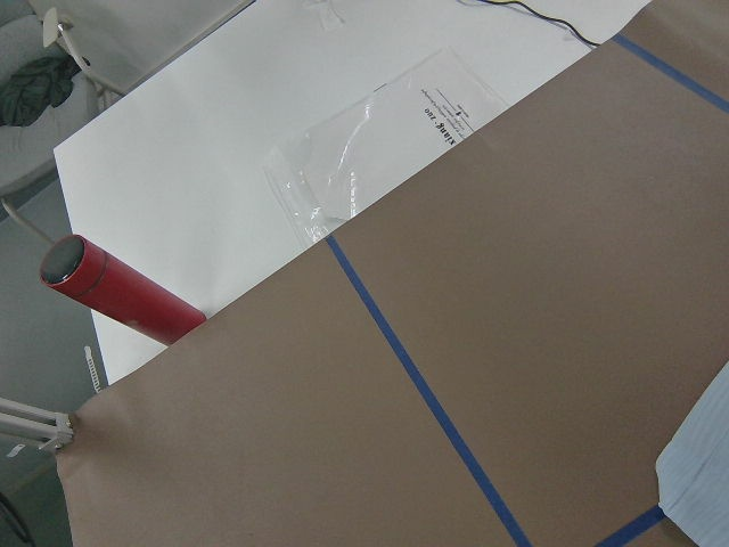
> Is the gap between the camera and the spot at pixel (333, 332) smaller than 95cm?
Yes
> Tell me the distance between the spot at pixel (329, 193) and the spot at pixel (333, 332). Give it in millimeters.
Around 286mm
